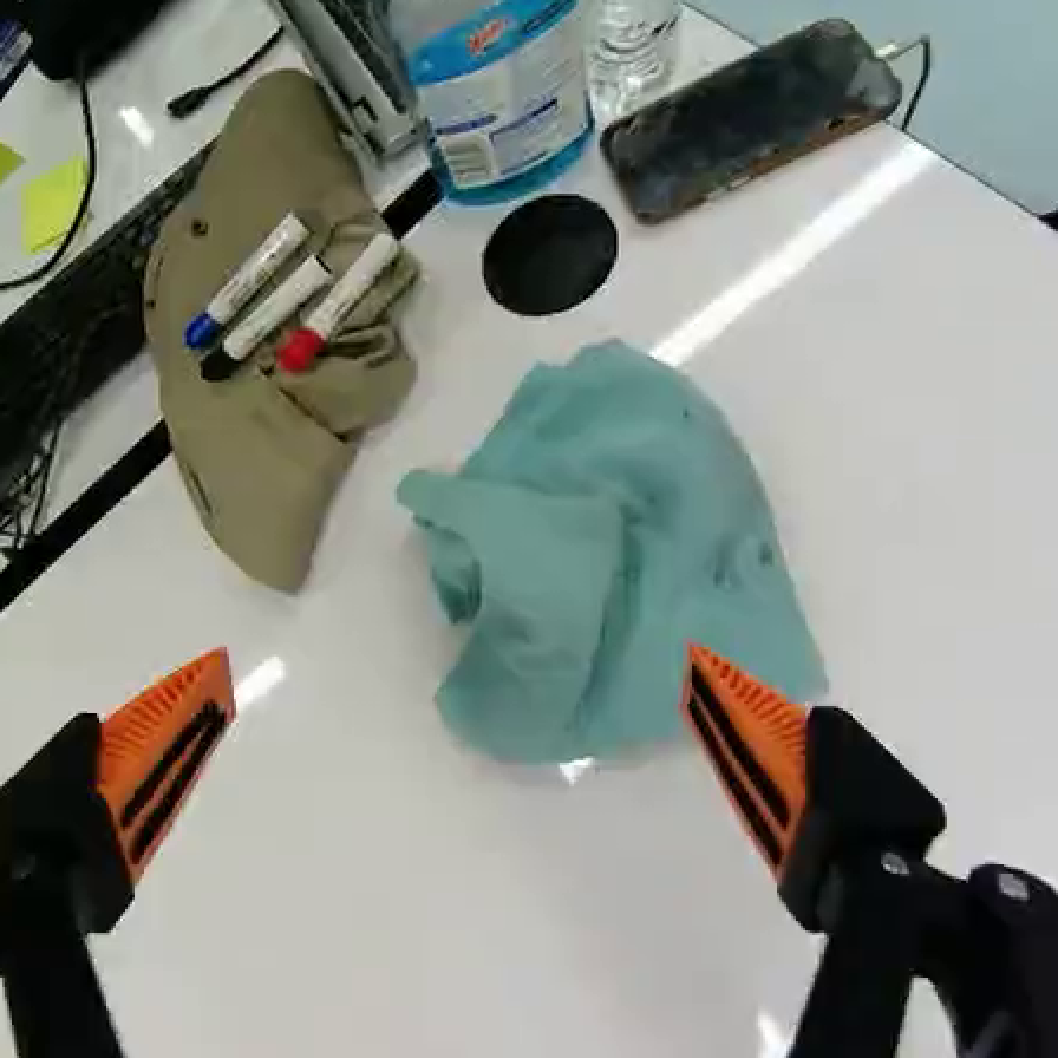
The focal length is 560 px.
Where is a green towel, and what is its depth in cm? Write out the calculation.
Location: (627, 572)
Endpoints: (536, 365), (649, 748)
Apparent span = sqrt((649 - 536)**2 + (748 - 365)**2) = 399 px
Physical span ~ 22.7 cm
Depth = focal length * physical span / apparent span = 560 * 22.7 / 399 = 31.9 cm
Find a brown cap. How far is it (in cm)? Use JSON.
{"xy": [305, 456], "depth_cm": 37.6}
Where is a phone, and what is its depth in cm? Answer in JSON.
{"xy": [754, 121], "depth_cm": 34.0}
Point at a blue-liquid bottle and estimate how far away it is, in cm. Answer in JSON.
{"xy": [494, 95], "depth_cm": 32.0}
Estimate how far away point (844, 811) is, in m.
0.109
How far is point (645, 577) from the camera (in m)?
0.293
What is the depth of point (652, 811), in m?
0.294
